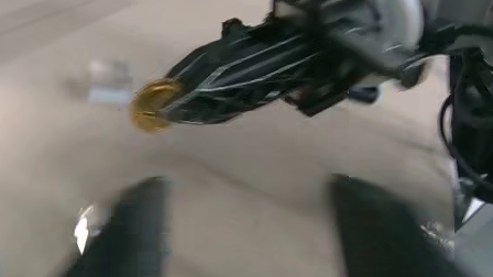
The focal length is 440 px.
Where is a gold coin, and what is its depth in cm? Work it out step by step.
Location: (150, 104)
Opposite edges: (145, 131), (161, 78)
Apparent size = sqrt((161 - 145)^2 + (131 - 78)^2) = 55 px
True size: about 2.2 cm
Distance = focal length * true size / apparent size = 440 * 2.2 / 55 = 17.6 cm
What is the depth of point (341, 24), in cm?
17.8
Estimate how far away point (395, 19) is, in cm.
18.6
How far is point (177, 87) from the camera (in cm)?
17.4
